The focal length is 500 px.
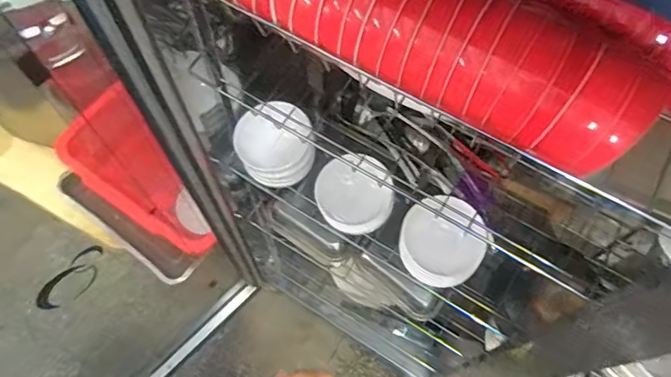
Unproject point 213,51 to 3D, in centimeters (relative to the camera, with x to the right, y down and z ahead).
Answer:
(-15.8, -17.8, 65.3)

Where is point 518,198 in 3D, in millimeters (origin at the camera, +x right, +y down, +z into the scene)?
(281, 16, 773)

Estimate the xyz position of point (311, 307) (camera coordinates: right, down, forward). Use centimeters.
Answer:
(-7.0, 34.3, 145.0)

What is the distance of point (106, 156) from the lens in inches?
45.97

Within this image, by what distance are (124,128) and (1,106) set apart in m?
0.396

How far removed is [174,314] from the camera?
1.575m

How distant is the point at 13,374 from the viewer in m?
1.482

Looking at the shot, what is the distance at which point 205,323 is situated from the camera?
137.6 cm

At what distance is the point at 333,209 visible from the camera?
0.816m

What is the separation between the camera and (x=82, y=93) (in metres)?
1.249

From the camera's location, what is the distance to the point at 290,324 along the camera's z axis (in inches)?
57.75

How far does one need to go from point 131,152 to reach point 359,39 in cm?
76.6

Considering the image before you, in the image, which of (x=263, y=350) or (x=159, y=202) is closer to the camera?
(x=159, y=202)

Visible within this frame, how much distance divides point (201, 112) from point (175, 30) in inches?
8.31

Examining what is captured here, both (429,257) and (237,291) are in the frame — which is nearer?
(429,257)

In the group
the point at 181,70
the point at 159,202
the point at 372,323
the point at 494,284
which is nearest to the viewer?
the point at 181,70

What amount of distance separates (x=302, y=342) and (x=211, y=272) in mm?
361

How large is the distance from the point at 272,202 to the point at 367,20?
0.560 meters

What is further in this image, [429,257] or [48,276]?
[48,276]

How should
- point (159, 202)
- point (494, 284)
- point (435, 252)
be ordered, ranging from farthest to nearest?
point (159, 202), point (494, 284), point (435, 252)

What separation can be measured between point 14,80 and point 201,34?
0.900 m

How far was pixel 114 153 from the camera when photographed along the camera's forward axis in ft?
3.849

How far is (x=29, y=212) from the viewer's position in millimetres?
1690
